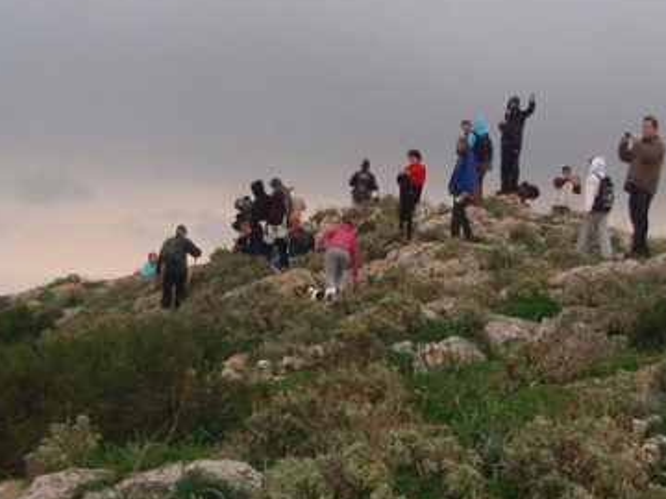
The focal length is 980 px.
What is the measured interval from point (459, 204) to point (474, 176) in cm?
284

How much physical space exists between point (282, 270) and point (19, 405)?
46.6 feet

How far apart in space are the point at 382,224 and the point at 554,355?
49.6ft

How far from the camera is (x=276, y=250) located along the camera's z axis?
90.7 feet

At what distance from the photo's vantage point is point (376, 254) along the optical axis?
83.4 feet

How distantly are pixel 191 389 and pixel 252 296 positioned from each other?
9.71 m

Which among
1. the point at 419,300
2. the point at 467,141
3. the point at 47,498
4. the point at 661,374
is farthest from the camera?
the point at 467,141

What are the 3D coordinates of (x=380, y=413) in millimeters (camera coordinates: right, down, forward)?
(518, 1773, 10573)

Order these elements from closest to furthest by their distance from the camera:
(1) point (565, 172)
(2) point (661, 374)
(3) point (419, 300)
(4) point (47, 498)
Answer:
(4) point (47, 498), (2) point (661, 374), (3) point (419, 300), (1) point (565, 172)

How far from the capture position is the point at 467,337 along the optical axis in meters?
15.5

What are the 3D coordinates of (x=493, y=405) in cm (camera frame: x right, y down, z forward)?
(185, 180, 1119)

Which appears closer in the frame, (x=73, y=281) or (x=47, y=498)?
(x=47, y=498)

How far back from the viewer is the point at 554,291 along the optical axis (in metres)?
18.1

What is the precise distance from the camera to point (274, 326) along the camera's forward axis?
18.6 m

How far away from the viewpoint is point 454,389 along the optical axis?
40.6 ft

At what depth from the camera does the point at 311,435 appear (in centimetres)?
1037

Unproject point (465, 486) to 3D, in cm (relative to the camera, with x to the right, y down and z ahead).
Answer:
(116, 208, 853)

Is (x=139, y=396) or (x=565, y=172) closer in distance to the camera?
(x=139, y=396)

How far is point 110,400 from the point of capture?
12.0 m

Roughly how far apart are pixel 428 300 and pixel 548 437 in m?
9.42

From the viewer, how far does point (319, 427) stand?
1053 centimetres

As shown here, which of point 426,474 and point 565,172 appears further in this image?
point 565,172

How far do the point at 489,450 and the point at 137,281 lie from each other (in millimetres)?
24646
